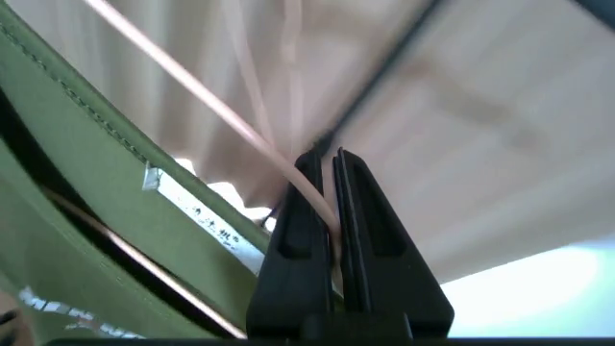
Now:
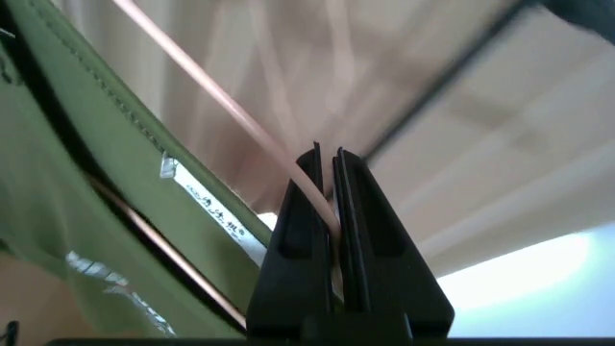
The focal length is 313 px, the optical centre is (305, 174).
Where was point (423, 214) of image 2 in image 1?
[418, 219]
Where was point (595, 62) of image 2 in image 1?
[595, 55]
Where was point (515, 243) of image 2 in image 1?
[514, 255]
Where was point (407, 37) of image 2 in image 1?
[390, 23]
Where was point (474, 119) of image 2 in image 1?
[466, 116]
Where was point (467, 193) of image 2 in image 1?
[463, 198]
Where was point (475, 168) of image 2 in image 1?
[470, 171]
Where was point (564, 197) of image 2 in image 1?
[567, 206]
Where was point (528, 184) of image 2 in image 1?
[529, 190]
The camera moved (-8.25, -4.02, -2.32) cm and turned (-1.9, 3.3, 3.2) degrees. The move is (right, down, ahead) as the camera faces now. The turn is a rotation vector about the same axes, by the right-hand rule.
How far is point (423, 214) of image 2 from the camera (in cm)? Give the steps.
In image 1: (418, 219)
Lens distortion: small
Corrected for the turn = (418, 219) rotated by (1.9, -3.3, -3.2) degrees = (400, 202)
Parallax in x = 400 - 423 = -23 px
Pixels from centre = 400 - 305 = 95 px
Depth = (focal length × move right - pixels from centre × move ahead) / parallax = (313 × (-8.25) - 95 × (-2.32)) / (-23) = (-2582.25 - (-220.4)) / (-23) = -2361.85 / (-23) = 102.7 cm
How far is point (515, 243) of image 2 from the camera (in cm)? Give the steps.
In image 1: (514, 255)
Lens distortion: small
Corrected for the turn = (514, 255) rotated by (1.9, -3.3, -3.2) degrees = (491, 231)
Parallax in x = 491 - 515 = -24 px
Pixels from centre = 491 - 305 = 186 px
Depth = (focal length × move right - pixels from centre × move ahead) / parallax = (313 × (-8.25) - 186 × (-2.32)) / (-24) = (-2582.25 - (-431.52)) / (-24) = -2150.73 / (-24) = 89.6 cm
